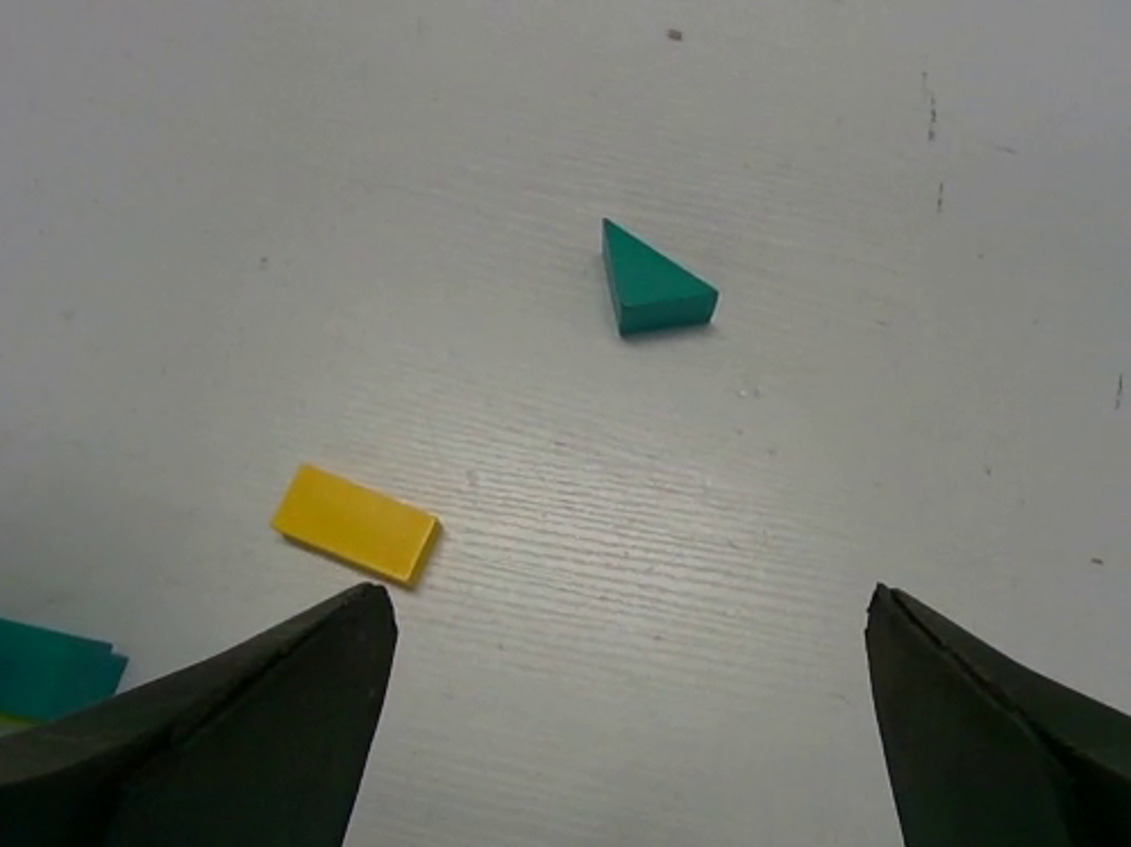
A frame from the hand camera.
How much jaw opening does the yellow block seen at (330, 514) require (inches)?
about 1 in
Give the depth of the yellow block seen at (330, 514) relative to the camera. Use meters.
about 0.30 m
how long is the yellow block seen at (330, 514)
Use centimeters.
about 5 cm
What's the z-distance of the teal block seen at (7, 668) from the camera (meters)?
about 0.25 m
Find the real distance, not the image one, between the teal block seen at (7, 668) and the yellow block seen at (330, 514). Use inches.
about 4 in
